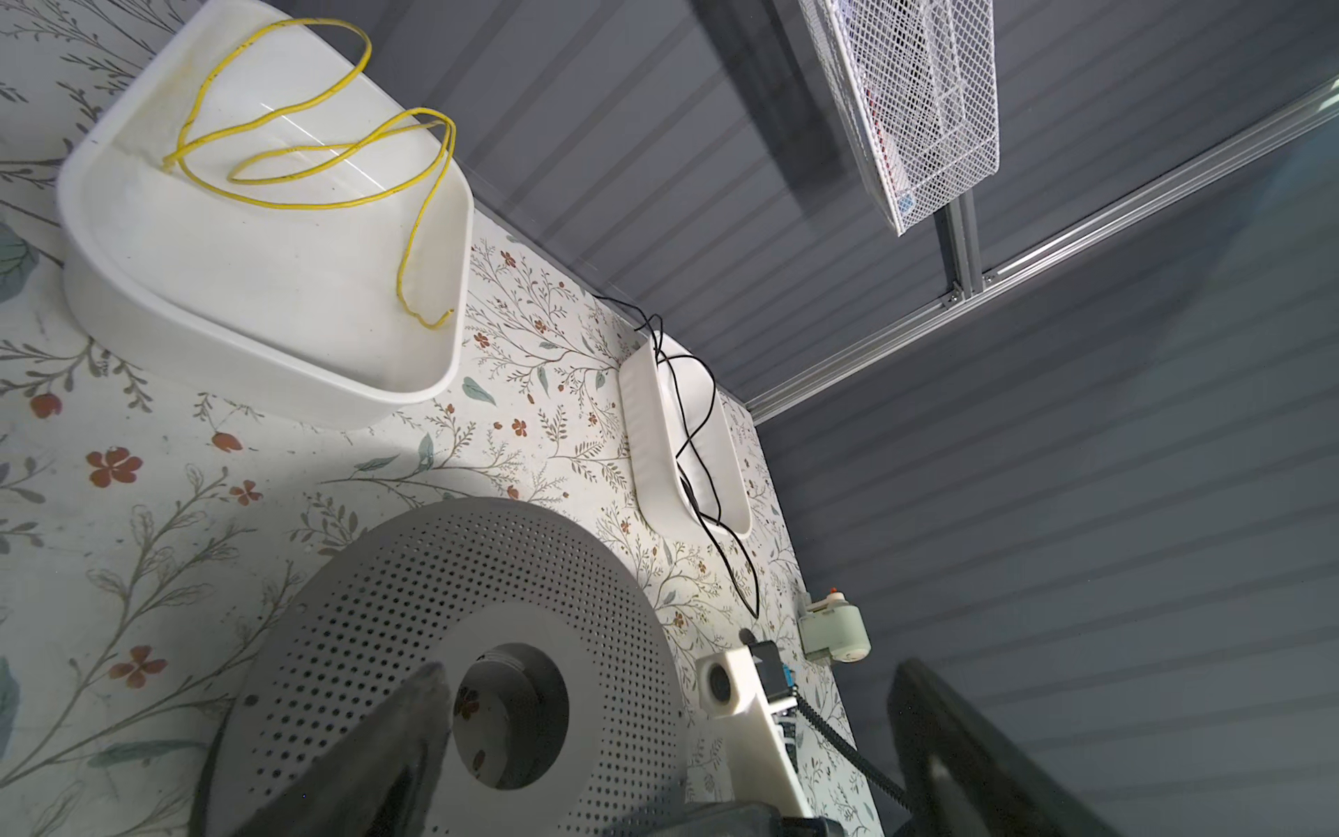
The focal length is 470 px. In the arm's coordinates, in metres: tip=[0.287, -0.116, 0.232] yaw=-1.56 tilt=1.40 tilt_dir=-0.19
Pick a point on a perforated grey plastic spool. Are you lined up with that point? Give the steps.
Perforated grey plastic spool: pixel (462, 556)
Going straight down, the gripper lands: below the picture
Gap right in the picture ≈ 0.013 m
Gap up in the picture ≈ 0.094 m
Picture right, in the arm's axes = (cos(yaw), sin(yaw)) = (cos(-1.56), sin(-1.56)) = (0.011, -1.000)
Picture up, in the arm's axes = (-sin(yaw), cos(yaw)) = (1.000, 0.011)
Move = gap right * picture right + gap up * picture up = 0.013 * (0.011, -1.000) + 0.094 * (1.000, 0.011) = (0.094, -0.012) m
New position = tip + move = (0.287, -0.116) + (0.094, -0.012) = (0.381, -0.128) m
Distance to move = sqrt(0.094^2 + (-0.012)^2) = 0.095 m
Lined up (within 0.02 m)? 0.095 >= 0.02, so no
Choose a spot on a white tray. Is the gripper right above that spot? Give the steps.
White tray: pixel (230, 294)
Going straight down, the gripper lands: below the picture
Gap right in the picture ≈ -0.134 m
Gap up in the picture ≈ 0.206 m
Picture right, in the arm's axes = (cos(yaw), sin(yaw)) = (cos(-1.56), sin(-1.56)) = (0.011, -1.000)
Picture up, in the arm's axes = (-sin(yaw), cos(yaw)) = (1.000, 0.011)
Move = gap right * picture right + gap up * picture up = -0.134 * (0.011, -1.000) + 0.206 * (1.000, 0.011) = (0.205, 0.136) m
New position = tip + move = (0.287, -0.116) + (0.205, 0.136) = (0.492, 0.020) m
Distance to move = sqrt(0.205^2 + 0.136^2) = 0.246 m
Lined up (within 0.02 m)? 0.246 >= 0.02, so no
